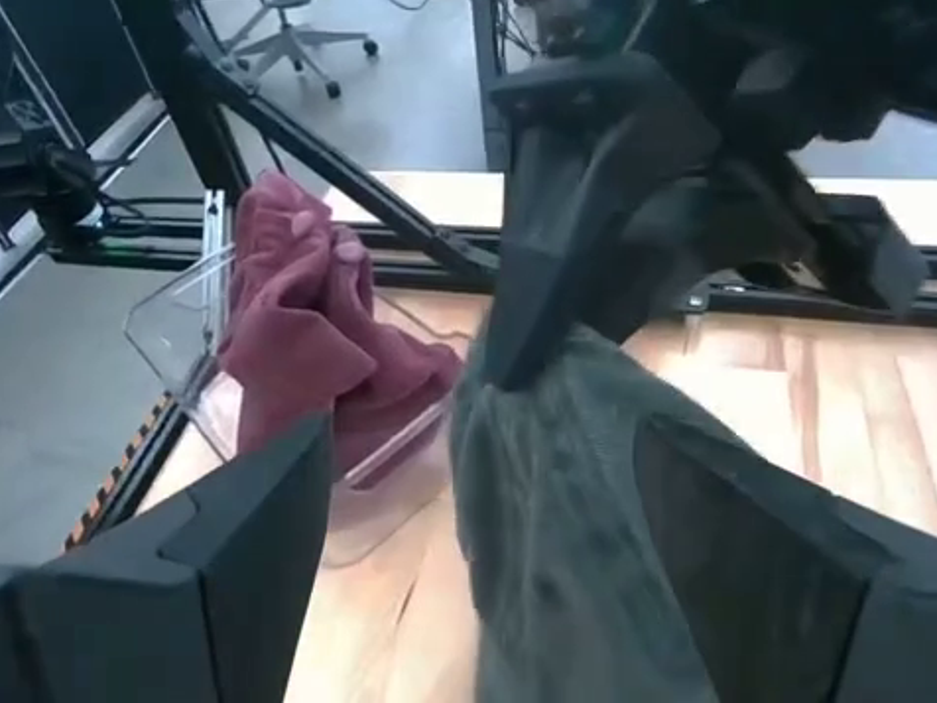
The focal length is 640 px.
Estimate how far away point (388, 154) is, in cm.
266.9
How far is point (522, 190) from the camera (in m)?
0.17
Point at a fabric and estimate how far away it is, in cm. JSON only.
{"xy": [313, 357], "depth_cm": 36.1}
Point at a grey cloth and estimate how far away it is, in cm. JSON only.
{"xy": [563, 418], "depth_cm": 15.5}
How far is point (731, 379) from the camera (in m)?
0.50
